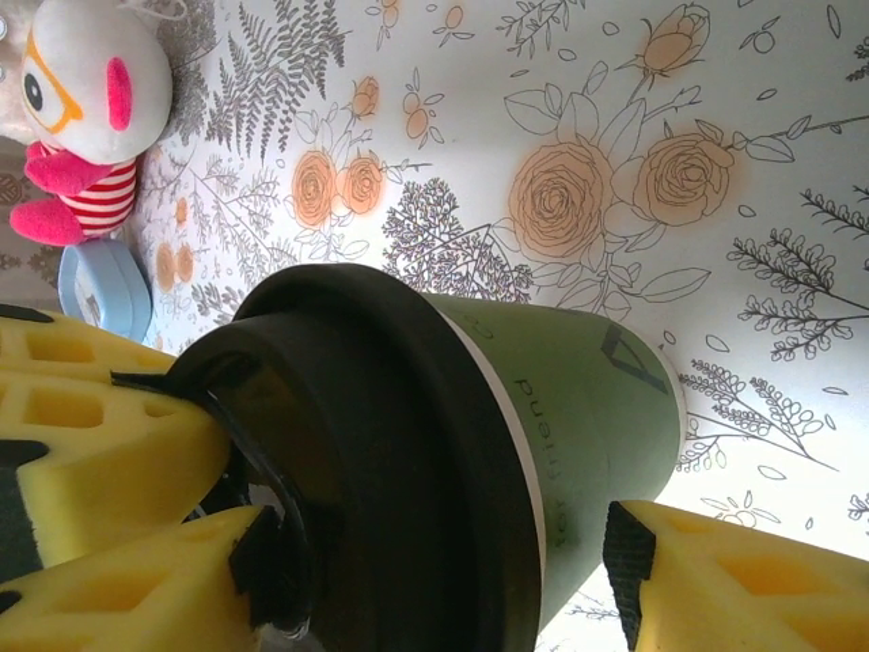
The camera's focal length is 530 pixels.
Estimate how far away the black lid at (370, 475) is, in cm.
7.9
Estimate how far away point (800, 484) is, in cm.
13.7
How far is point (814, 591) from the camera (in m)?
0.064
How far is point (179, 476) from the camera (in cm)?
9.4
